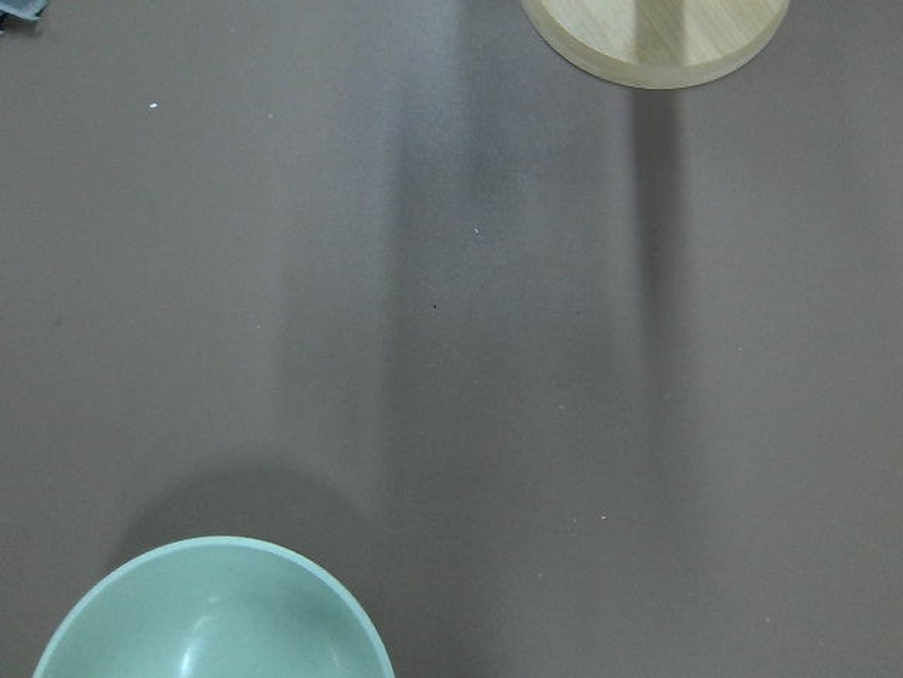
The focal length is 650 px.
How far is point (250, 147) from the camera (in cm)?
33.7
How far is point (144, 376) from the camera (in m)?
0.313
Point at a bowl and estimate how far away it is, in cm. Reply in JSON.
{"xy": [208, 606], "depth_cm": 28.2}
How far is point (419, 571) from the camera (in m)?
0.294
